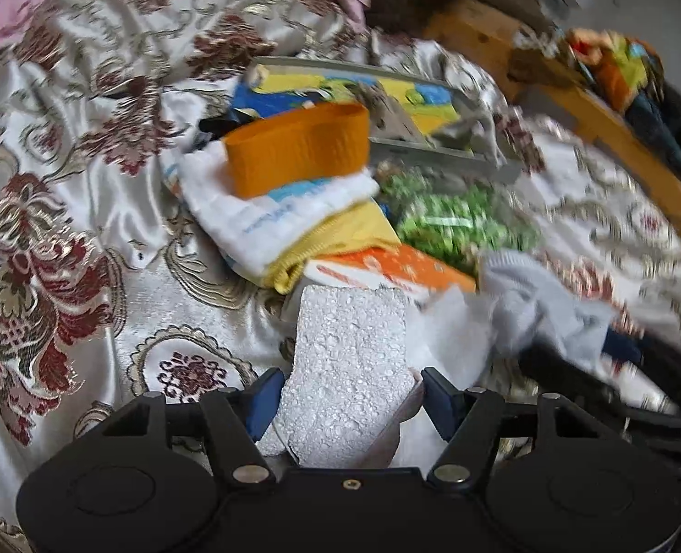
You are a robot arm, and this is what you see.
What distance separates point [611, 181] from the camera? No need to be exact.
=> Around 373 millimeters.
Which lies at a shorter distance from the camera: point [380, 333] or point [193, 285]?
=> Point [380, 333].
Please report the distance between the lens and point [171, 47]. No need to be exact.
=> Around 379 millimeters.
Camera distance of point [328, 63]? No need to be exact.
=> Around 477 millimeters.
